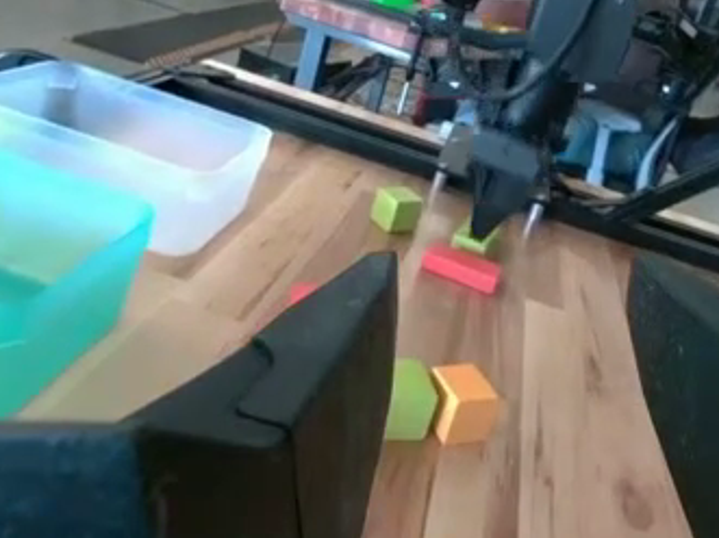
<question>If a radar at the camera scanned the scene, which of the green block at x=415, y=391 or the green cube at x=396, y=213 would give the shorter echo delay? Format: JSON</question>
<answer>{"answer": "the green block"}</answer>
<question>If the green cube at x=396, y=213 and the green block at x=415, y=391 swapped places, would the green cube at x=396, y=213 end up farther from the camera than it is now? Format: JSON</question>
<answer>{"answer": "no"}</answer>
